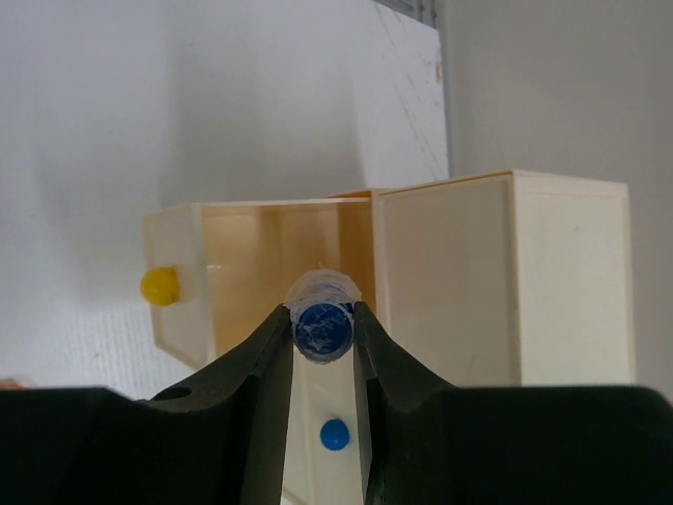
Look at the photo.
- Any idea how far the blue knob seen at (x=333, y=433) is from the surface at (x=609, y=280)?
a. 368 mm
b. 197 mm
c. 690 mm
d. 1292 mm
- b
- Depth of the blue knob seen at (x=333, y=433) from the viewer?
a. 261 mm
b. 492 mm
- a
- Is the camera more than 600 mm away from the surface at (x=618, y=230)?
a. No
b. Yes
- a
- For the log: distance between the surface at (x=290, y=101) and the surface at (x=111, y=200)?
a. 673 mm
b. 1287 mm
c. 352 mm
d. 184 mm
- d
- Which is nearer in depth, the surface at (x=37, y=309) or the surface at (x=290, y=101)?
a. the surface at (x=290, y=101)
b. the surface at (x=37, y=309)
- b
